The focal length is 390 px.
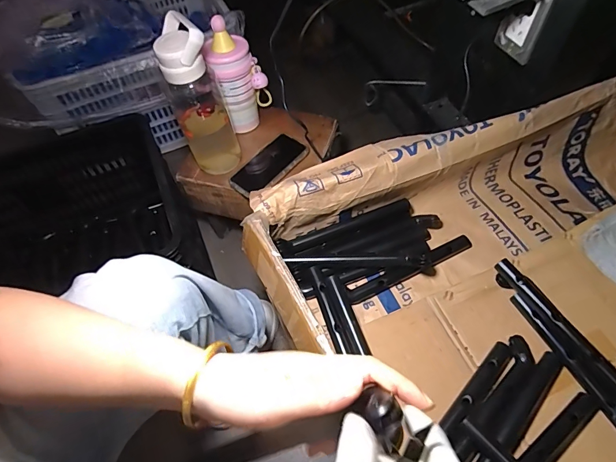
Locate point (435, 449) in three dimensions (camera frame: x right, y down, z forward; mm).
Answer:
(75, 129, 229)

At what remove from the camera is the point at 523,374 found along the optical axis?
0.53 m

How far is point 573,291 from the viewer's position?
58.4 centimetres

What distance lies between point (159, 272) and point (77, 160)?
0.56 meters

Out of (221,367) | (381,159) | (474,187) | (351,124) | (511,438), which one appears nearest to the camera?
(221,367)

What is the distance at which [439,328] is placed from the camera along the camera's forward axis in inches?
22.97

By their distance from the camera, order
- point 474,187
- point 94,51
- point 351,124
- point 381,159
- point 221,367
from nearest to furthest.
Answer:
point 221,367, point 381,159, point 474,187, point 94,51, point 351,124

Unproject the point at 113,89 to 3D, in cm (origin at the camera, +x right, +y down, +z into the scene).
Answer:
(-46.6, -33.8, 92.8)

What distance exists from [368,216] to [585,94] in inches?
16.04

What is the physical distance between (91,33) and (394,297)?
849 mm

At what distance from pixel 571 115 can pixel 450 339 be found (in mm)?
427

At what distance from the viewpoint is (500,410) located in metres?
0.50

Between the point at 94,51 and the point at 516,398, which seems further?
the point at 94,51

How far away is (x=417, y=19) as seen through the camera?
1438 mm

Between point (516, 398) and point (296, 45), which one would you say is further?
point (296, 45)

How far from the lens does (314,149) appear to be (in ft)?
2.57

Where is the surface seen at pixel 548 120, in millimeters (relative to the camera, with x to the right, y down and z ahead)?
(395, -181, 636)

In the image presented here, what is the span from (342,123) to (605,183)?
0.68 metres

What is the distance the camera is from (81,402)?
0.995 feet

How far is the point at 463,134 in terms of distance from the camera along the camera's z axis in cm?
61.6

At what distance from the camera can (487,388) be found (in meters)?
0.52

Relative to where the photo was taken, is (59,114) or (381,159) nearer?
(381,159)

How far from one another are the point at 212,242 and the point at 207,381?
2.403 feet
